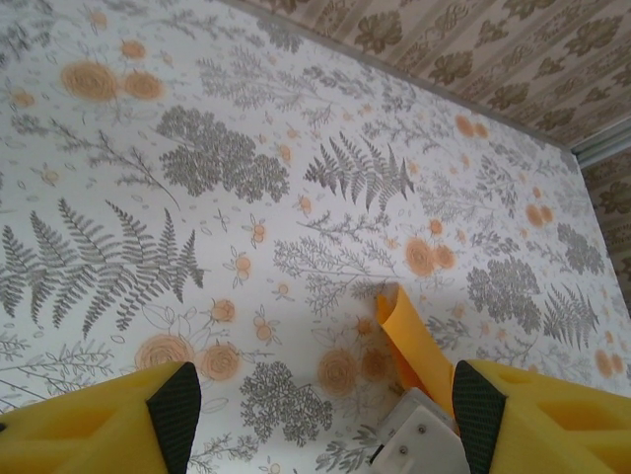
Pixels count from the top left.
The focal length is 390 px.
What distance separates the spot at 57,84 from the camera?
About 30.6 cm.
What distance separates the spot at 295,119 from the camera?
About 42.1 cm.
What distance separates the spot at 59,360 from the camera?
About 24.7 cm.
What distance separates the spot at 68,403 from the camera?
About 7.0 cm.
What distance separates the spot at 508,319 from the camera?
About 48.9 cm.
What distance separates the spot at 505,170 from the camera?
About 61.1 cm.
